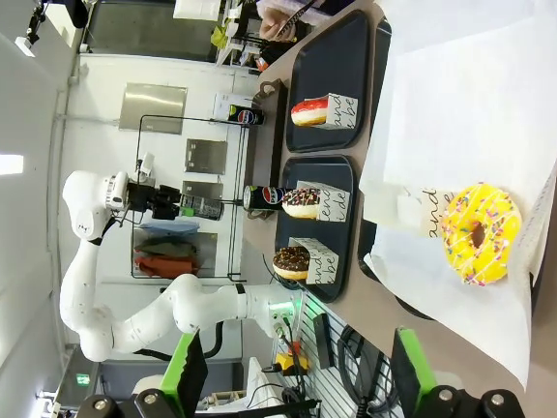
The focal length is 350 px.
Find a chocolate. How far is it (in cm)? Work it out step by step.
Pixel: (290, 258)
Edge pixels: (274, 258), (308, 258)
Apparent size = 308 − 274 = 34 px
Real size ≈ 6.5 cm
Distance = focal length × real size / apparent size = 350 × 6.5 / 34 = 66.9 cm
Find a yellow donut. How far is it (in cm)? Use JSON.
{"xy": [483, 208], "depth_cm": 28.4}
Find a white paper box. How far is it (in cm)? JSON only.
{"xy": [324, 260], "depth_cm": 59.8}
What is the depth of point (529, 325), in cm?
21.4
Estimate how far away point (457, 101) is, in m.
0.344
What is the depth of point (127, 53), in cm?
349.8
